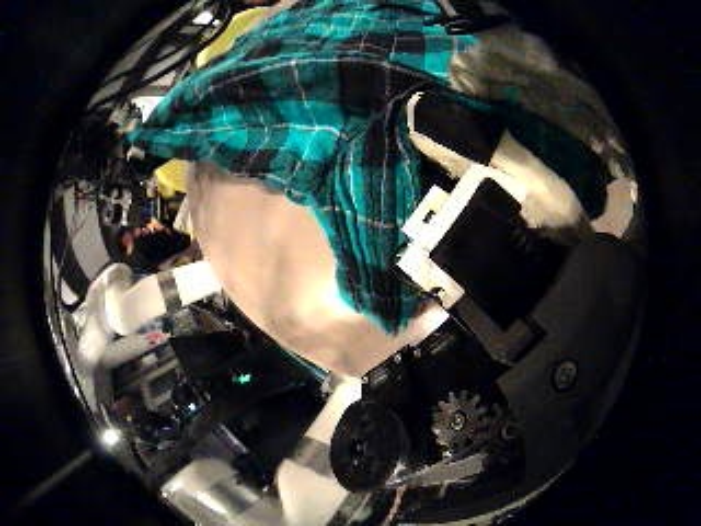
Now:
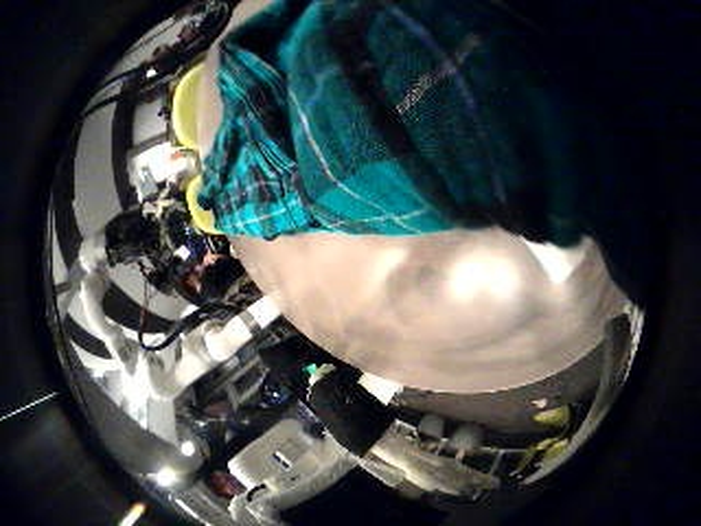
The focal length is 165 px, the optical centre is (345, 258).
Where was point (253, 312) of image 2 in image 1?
[177, 278]
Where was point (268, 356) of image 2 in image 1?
[182, 349]
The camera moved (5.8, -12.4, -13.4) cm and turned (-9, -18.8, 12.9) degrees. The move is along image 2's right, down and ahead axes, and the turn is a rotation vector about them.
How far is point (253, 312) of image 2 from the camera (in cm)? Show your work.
Same point in image 1: (177, 278)
Lens distortion: too large to triangulate
Depth by eye ≈ 52.2 cm
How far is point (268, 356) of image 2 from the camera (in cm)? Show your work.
Same point in image 1: (182, 349)
Lens distortion: too large to triangulate
Depth by eye ≈ 51.6 cm
